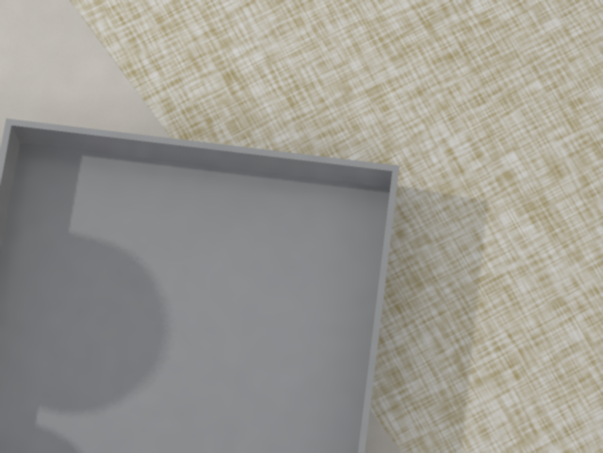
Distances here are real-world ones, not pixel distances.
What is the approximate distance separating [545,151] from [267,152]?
132mm

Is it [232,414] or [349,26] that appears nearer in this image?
[232,414]

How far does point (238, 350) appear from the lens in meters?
0.83

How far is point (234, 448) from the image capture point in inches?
32.16

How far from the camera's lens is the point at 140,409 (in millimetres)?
822

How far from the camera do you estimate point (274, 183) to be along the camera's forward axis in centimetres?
85.1

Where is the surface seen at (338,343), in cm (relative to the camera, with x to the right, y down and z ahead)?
(1.7, 5.3, 83.0)

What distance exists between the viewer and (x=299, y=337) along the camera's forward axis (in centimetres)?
83.1

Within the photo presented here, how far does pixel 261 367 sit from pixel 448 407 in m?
0.09

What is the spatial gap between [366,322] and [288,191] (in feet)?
0.23

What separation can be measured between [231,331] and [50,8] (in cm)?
18.2

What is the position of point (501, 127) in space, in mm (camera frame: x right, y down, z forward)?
(94, -46, 861)

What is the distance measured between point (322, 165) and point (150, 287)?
96 mm

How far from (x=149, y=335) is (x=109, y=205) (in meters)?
0.07

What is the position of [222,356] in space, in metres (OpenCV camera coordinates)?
(-0.035, 0.058, 0.829)

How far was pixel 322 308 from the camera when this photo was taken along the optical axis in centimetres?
83.4

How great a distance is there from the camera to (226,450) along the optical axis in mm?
817

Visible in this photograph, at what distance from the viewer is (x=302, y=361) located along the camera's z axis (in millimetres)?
827

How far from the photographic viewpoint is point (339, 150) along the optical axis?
859 millimetres
